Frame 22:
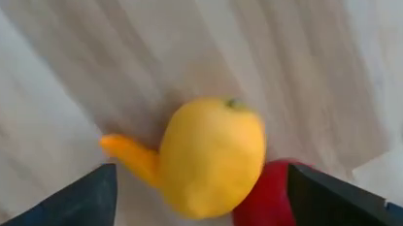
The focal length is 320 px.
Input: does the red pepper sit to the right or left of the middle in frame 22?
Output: right
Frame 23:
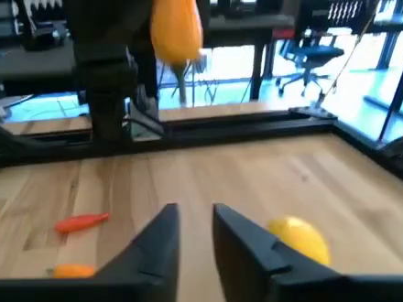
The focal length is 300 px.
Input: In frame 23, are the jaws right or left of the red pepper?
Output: right
